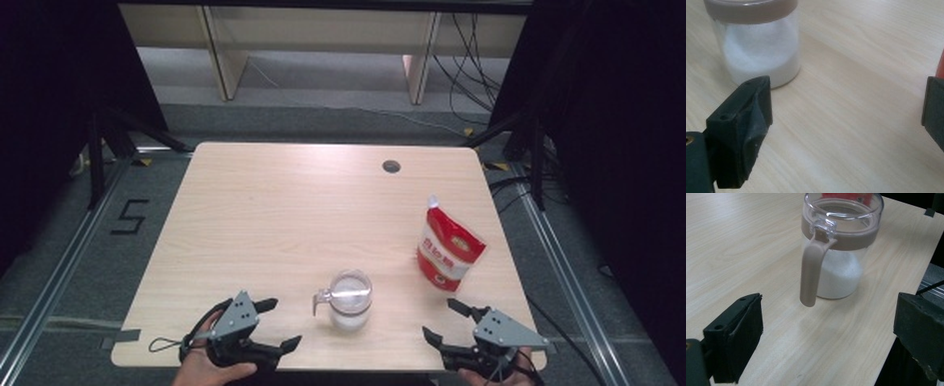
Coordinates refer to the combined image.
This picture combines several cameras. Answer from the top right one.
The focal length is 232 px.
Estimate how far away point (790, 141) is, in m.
0.190
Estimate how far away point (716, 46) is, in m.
0.296
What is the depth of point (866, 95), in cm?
23.1
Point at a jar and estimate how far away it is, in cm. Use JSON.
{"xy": [755, 20], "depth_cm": 18.1}
